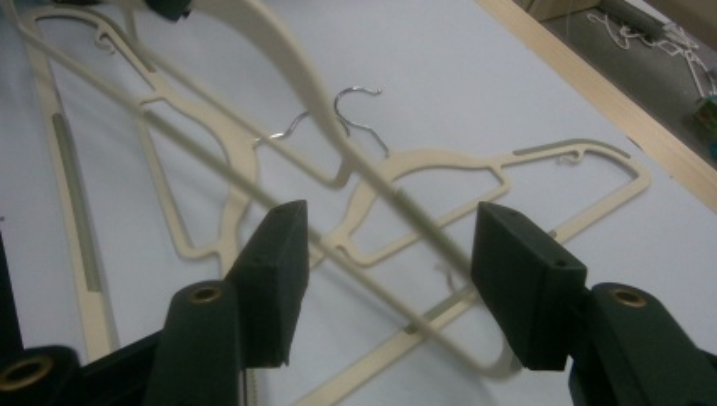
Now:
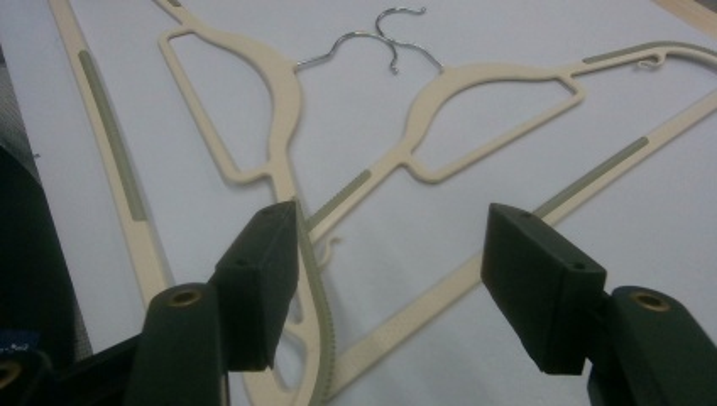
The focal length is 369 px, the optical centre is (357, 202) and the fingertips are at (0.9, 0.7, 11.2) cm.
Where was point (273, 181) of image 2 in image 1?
[220, 259]
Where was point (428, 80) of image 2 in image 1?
[374, 163]
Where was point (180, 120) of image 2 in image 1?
[142, 191]
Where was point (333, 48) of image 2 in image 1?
[292, 125]
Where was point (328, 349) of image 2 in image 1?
out of view
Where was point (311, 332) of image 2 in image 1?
out of view
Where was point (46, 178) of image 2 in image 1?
[9, 243]
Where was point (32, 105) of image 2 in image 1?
[3, 167]
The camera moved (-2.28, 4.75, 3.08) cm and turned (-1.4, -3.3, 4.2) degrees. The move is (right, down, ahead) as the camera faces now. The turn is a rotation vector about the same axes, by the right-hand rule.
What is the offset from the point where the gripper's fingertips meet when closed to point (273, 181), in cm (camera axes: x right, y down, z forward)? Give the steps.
Match in image 1: (220, 259)
Lens distortion: small
Corrected for the turn = (220, 259) rotated by (1.4, 3.3, -4.2) degrees = (248, 258)
Parallax in y = 258 - 181 = 77 px
Pixels from centre = 258 - 202 = 56 px
Depth = (focal length * move down - pixels from centre * move ahead) / parallax = (369 * 4.75 - 56 * 3.08) / 77 = (1752.75 - 172.48) / 77 = 1580.27 / 77 = 20.5 cm
Right of the camera = (x - centre x) * depth / focal length = (273 - 357) * 20.5 / 369 = -4.7 cm
Down from the camera = (y - centre y) * depth / focal length = (181 - 202) * 20.5 / 369 = -1.2 cm
Offset = (right, down, depth) - fingertips = (-4.7, -1.2, 20.5) - (0.9, 0.7, 11.2) = (-5.6, -1.9, 9.3) cm
Would closing now pinch that exact spot? no
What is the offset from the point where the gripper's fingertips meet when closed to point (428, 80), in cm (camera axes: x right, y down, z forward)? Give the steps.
Match in image 1: (374, 163)
Lens distortion: small
Corrected for the turn = (374, 163) rotated by (1.4, 3.3, -4.2) degrees = (392, 152)
Parallax in y = 152 - 80 = 72 px
Pixels from centre = 152 - 202 = -50 px
Depth = (focal length * move down - pixels from centre * move ahead) / parallax = (369 * 4.75 - (-50) * 3.08) / 72 = (1752.75 - (-154)) / 72 = 1906.75 / 72 = 26.5 cm
Right of the camera = (x - centre x) * depth / focal length = (428 - 357) * 26.5 / 369 = 5.1 cm
Down from the camera = (y - centre y) * depth / focal length = (80 - 202) * 26.5 / 369 = -8.8 cm
Offset = (right, down, depth) - fingertips = (5.1, -8.8, 26.5) - (0.9, 0.7, 11.2) = (4.2, -9.5, 15.3) cm
Would closing now pinch that exact spot? no
